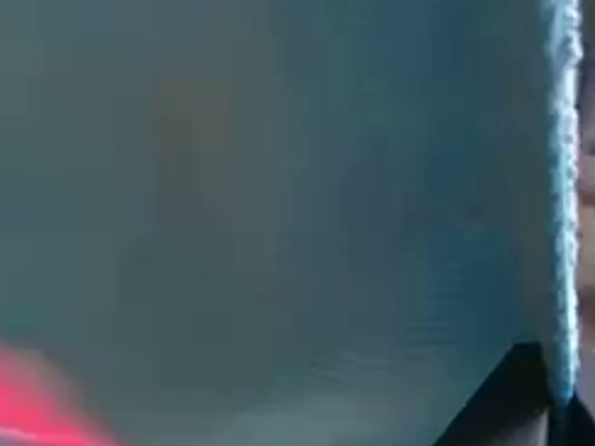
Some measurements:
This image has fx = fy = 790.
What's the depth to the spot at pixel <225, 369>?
18.3 cm

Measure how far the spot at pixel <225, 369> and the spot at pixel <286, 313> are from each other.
2.3 cm

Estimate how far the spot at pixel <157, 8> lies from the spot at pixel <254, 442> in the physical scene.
9.6 cm

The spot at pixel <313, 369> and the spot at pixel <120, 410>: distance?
5.4 cm

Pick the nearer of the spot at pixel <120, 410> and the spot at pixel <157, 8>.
the spot at pixel <157, 8>

